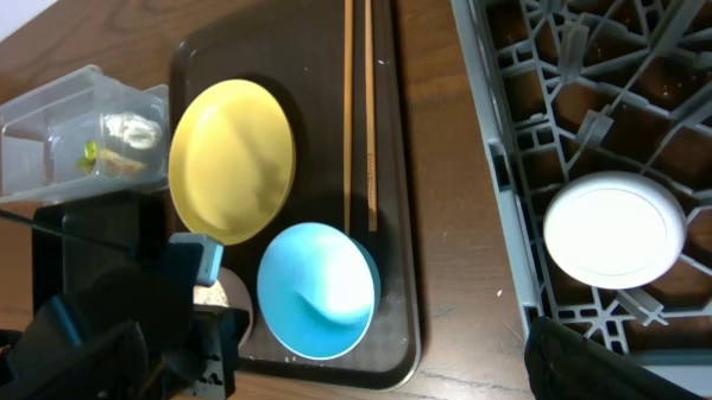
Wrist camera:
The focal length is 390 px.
Give the distance from the end effector fingertips to the yellow plate located at column 232, row 150. I need it in cm. A rough figure will do. Don't use digits.
Thirty-eight centimetres.

